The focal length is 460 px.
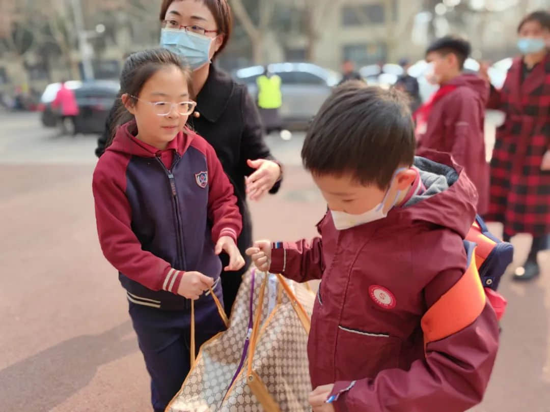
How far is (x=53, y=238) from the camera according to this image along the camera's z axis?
4.66 metres

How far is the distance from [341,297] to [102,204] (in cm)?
78

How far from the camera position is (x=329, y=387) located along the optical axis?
3.89 feet

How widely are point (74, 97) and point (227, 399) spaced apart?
1152 cm

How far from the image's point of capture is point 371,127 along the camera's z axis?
1.02 m

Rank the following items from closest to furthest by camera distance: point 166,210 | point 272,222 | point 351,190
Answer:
point 351,190 → point 166,210 → point 272,222

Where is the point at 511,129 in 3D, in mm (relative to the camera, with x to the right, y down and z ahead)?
(1691, -546, 3330)

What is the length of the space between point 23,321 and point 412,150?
303cm

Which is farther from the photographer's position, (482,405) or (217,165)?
(482,405)

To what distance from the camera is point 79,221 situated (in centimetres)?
514

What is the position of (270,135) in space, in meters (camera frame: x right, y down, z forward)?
(-0.11, -1.60, 10.52)

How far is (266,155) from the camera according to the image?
201 centimetres

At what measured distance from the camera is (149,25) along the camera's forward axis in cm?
2759

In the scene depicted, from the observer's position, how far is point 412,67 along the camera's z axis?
438 inches

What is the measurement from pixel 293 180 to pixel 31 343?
4295 millimetres

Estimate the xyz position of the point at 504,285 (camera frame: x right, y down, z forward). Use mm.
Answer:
(1702, 590, 3439)

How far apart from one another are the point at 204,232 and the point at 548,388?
78.5 inches

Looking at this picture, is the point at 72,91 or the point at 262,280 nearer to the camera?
the point at 262,280

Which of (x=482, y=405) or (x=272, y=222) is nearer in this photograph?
(x=482, y=405)

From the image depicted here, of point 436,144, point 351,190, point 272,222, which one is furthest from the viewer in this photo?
point 272,222

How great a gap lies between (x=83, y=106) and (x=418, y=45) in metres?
26.8

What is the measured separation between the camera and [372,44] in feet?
102

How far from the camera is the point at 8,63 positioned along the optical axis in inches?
1315
